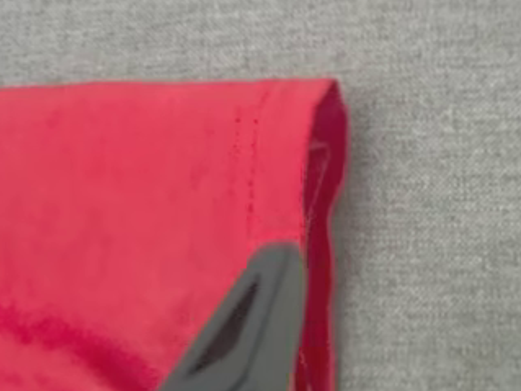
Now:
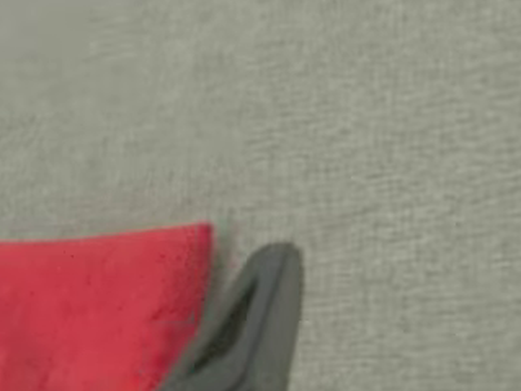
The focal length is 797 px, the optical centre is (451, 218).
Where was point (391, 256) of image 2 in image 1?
[223, 64]
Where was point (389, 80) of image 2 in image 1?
out of view
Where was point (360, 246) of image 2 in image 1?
[190, 51]
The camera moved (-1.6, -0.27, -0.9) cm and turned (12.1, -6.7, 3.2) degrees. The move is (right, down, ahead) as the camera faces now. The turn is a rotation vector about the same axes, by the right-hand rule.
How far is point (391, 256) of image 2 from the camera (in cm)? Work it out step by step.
In image 1: (223, 64)
Lens distortion: small
Without the rotation = (223, 64) rotated by (-12.1, 6.7, -3.2) degrees = (321, 246)
Disparity in x = 321 - 391 = -70 px
Pixels from centre = 321 - 451 = -130 px
Depth = (focal length * move right - pixels from centre * move ahead) / disparity = (797 * (-1.6) - (-130) * (-0.9)) / (-70) = (-1275.2 - 117) / (-70) = -1392.2 / (-70) = 19.9 cm
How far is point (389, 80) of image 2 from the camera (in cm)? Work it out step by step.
In image 1: out of view, so can't triangulate
Estimated depth ≈ 22.1 cm
